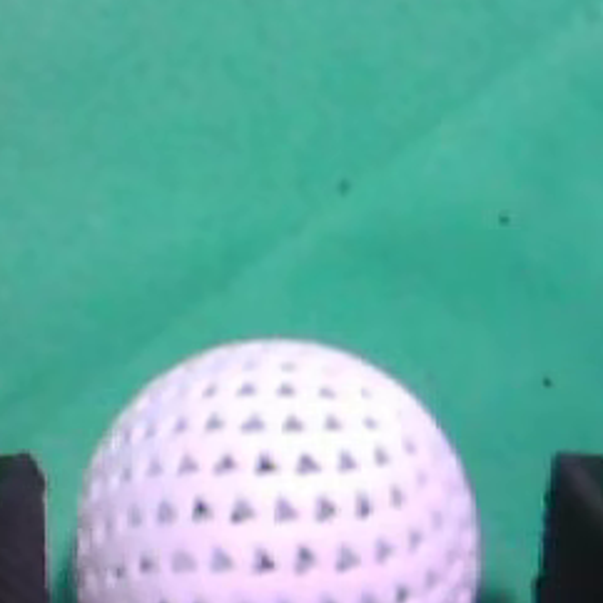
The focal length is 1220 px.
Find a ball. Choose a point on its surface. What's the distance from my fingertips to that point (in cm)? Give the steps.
Where the fingertips would meet: pixel (304, 550), depth ≈ 12.0 cm
Ball: pixel (277, 541), depth ≈ 10.4 cm
Forward = object depth − fingertip depth = 10.4 − 12.0 = -1.6 cm
Right of the fingertips ≈ -0.3 cm
Down from the fingertips ≈ -0.5 cm
Total distance = √(forward² + right² + down²) = √((-1.6)² + (-0.3)² + (-0.5)²) = 1.7 cm
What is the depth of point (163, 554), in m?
0.10
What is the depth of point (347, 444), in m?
0.11
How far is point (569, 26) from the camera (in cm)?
14.9
